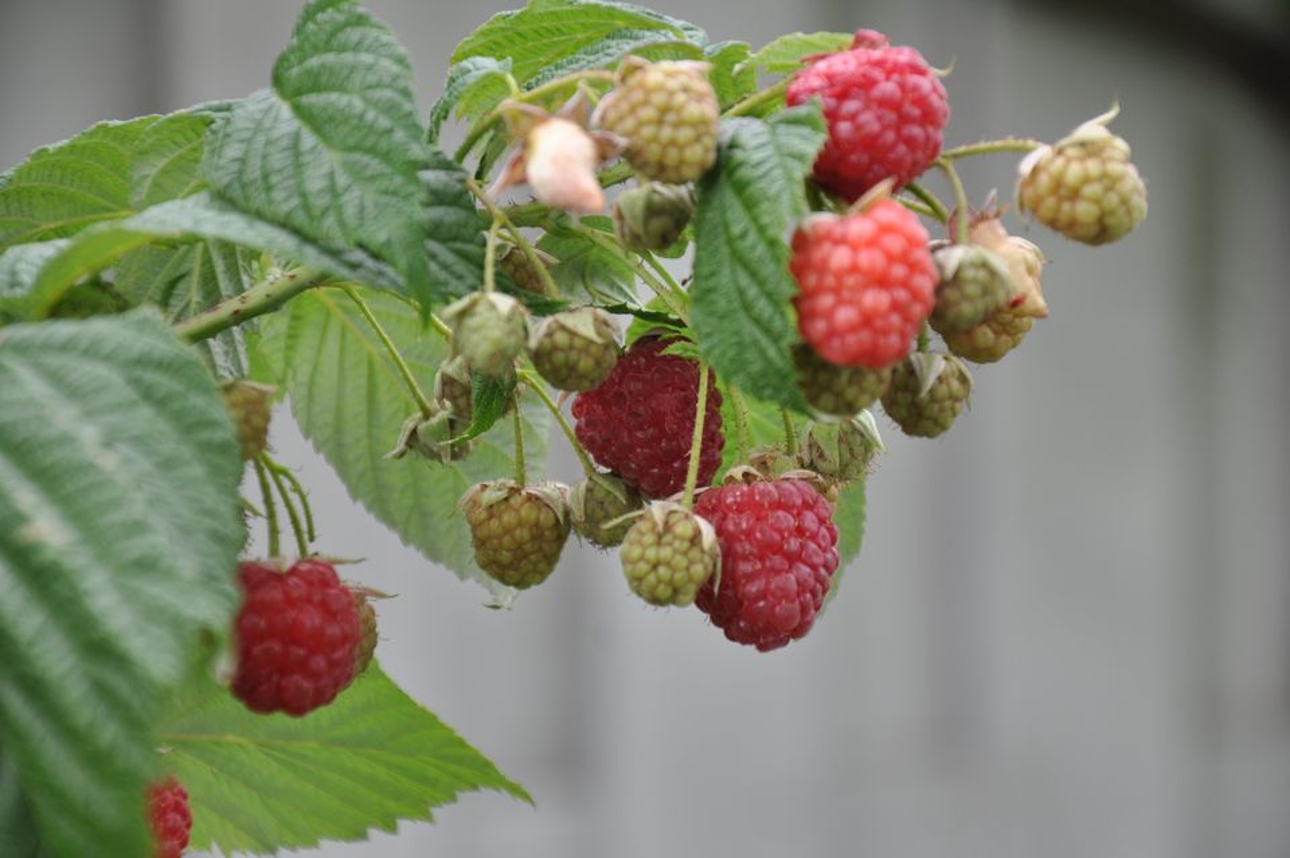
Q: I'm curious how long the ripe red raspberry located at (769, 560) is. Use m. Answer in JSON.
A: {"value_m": 0.021}
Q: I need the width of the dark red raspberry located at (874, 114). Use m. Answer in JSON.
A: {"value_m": 0.018}
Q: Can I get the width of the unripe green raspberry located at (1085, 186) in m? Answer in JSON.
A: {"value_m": 0.014}
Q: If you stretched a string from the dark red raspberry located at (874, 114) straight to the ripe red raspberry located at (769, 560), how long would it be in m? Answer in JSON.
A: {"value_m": 0.059}
